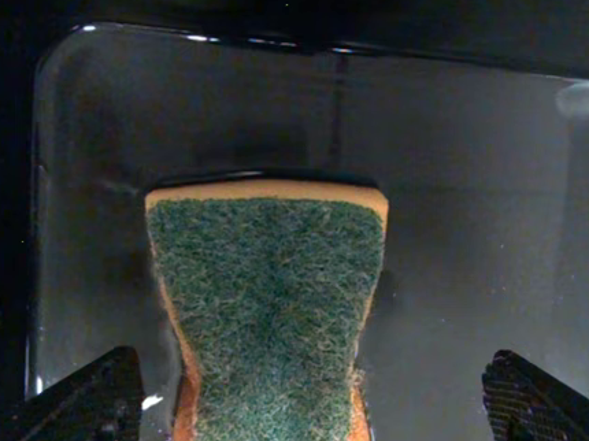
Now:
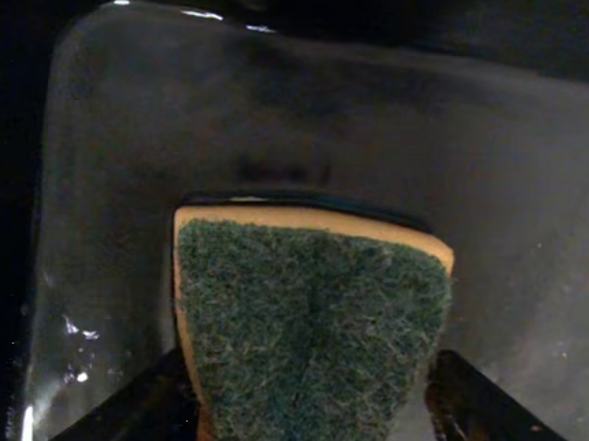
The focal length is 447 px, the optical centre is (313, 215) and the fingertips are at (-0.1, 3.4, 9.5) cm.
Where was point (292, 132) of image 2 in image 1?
[251, 118]
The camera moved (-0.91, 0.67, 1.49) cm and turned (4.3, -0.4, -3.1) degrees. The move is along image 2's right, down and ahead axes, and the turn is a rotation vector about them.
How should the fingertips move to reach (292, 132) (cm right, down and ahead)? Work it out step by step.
Same point in image 1: (251, 118)
Lens distortion: small
Corrected for the turn = (251, 118) rotated by (-4.3, 0.4, 3.1) degrees = (259, 150)
Shift in x = 259 - 292 = -33 px
Pixels from centre = 259 - 313 = -54 px
Depth = (focal length * move right - pixels from centre * move ahead) / shift = (447 * (-0.91) - (-54) * 1.49) / (-33) = (-406.77 - (-80.46)) / (-33) = -326.31 / (-33) = 9.9 cm
Right of the camera = (x - centre x) * depth / focal length = (292 - 313) * 9.9 / 447 = -0.5 cm
Down from the camera = (y - centre y) * depth / focal length = (132 - 215) * 9.9 / 447 = -1.8 cm
From the fingertips = (right, down, depth) - fingertips = (-0.5, -1.8, 9.9) - (-0.1, 3.4, 9.5) = (-0.4, -5.2, 0.4) cm
Between the fingers? no
